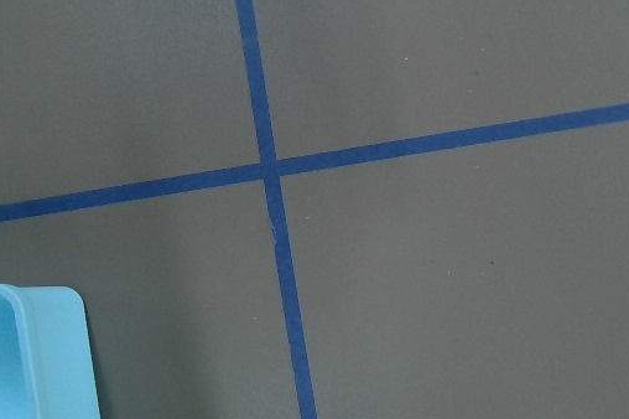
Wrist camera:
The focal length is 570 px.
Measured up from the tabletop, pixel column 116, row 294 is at 0 mm.
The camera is 356 mm above the tabletop.
